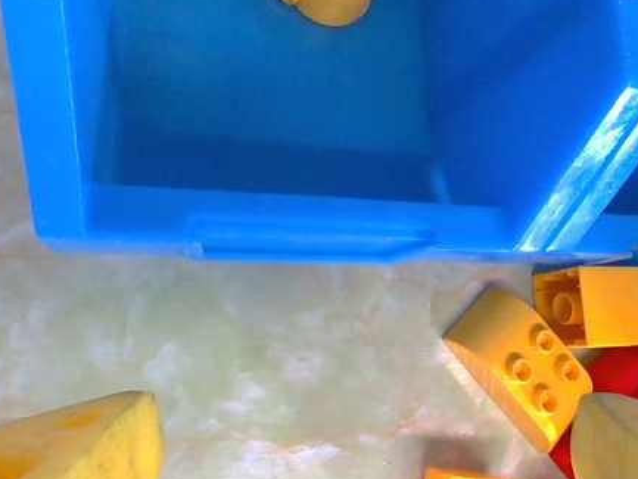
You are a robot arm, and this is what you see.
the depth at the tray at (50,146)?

about 13.1 cm

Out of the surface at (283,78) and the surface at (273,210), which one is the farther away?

the surface at (283,78)

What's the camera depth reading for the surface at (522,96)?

about 18.6 cm

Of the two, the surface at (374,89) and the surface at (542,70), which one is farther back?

the surface at (374,89)

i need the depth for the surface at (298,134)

about 23.2 cm

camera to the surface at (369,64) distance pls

about 24.6 cm

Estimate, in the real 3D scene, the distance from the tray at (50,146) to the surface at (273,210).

about 6.0 cm

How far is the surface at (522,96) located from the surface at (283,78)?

about 9.7 cm

